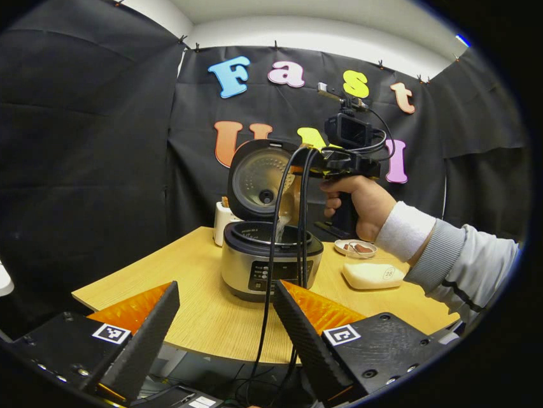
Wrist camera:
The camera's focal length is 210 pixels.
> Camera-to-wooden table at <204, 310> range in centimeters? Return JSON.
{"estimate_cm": 31.0}
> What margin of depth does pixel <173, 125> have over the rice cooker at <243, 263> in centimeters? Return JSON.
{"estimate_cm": 57.8}
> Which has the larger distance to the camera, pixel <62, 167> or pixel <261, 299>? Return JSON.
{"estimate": "pixel <62, 167>"}
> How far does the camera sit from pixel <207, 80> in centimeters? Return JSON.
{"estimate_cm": 94.4}
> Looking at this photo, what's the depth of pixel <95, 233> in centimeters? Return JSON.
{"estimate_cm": 59.7}
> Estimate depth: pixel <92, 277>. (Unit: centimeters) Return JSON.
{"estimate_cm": 57.3}
